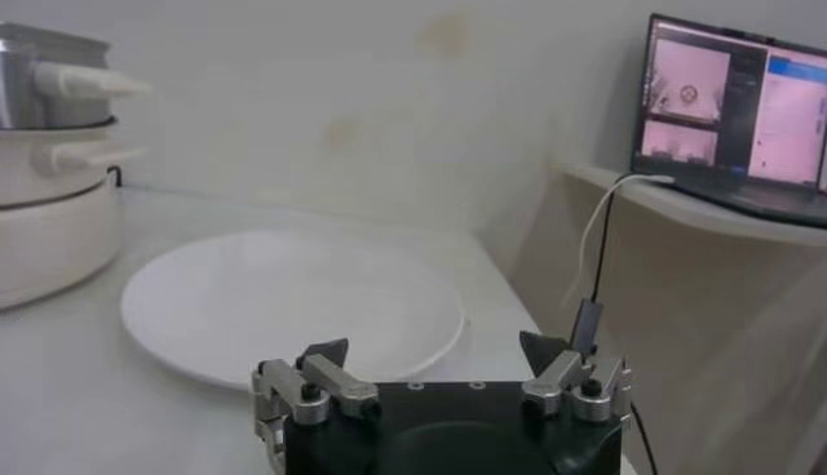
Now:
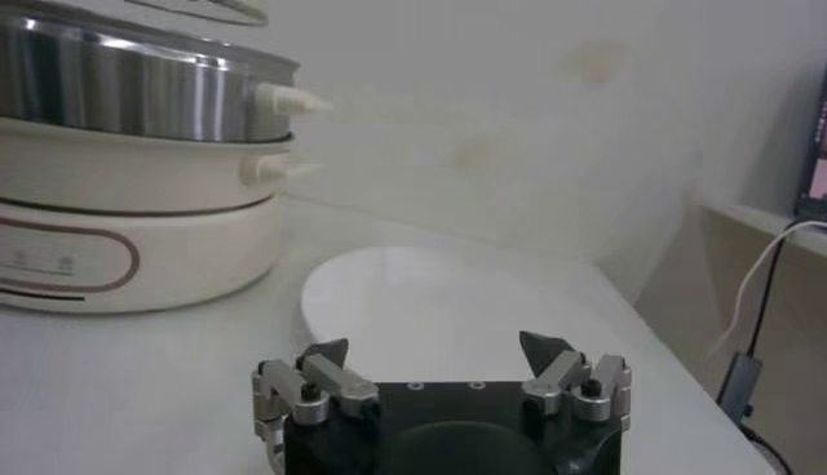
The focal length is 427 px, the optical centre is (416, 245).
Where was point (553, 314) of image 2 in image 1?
[409, 281]
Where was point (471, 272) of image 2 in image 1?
[335, 250]
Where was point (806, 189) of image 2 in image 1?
[639, 147]
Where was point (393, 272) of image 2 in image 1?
[250, 257]
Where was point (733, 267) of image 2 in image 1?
[593, 224]
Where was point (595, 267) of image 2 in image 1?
[471, 236]
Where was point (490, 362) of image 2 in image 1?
[334, 332]
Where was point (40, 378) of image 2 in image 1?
out of view
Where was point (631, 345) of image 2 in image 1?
[485, 302]
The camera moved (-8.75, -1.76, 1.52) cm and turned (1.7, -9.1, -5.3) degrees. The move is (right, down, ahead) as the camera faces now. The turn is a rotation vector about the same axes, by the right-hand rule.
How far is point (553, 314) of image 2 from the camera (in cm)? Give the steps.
Match in image 1: (409, 281)
Lens distortion: small
Without the rotation = (409, 281) rotated by (-1.7, 9.1, 5.3) degrees = (473, 297)
Shift in x = 473 − 553 = -80 px
Pixels from centre = 473 − 416 = 57 px
Depth = (focal length × move right − pixels from centre × move ahead) ÷ shift = (427 × (-8.75) − 57 × 1.52) ÷ (-80) = (-3736.25 − 86.64) ÷ (-80) = -3822.89 ÷ (-80) = 47.8 cm
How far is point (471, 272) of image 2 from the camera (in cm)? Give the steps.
Match in image 1: (335, 250)
Lens distortion: small
Without the rotation = (335, 250) rotated by (-1.7, 9.1, 5.3) degrees = (403, 258)
Shift in x = 403 − 471 = -68 px
Pixels from centre = 403 − 416 = -13 px
Depth = (focal length × move right − pixels from centre × move ahead) ÷ shift = (427 × (-8.75) − (-13) × 1.52) ÷ (-68) = (-3736.25 − (-19.76)) ÷ (-68) = -3716.49 ÷ (-68) = 54.7 cm
